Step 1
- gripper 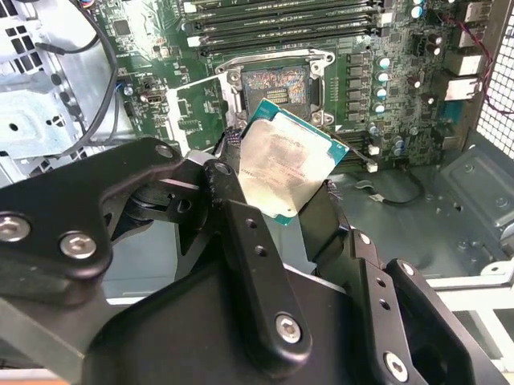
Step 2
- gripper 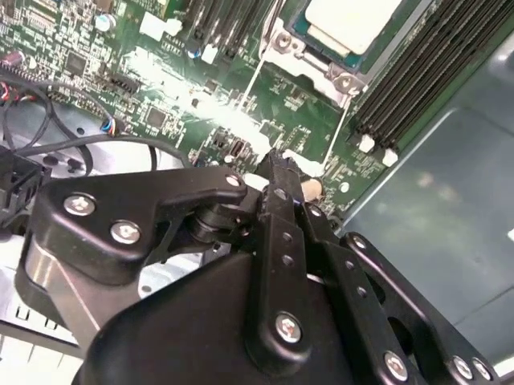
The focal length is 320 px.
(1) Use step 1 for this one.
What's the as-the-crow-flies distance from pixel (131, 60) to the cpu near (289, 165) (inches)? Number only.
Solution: 8.1
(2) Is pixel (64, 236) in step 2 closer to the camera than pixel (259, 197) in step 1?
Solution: yes
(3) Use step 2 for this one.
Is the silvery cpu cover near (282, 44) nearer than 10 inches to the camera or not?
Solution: yes
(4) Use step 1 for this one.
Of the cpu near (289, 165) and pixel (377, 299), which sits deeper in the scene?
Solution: cpu near (289, 165)
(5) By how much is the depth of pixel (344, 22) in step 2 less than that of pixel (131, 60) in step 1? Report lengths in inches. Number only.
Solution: 3.8
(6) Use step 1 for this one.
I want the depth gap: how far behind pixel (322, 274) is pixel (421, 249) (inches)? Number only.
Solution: 5.1
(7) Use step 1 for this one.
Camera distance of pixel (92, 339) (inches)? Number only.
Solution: 2.2
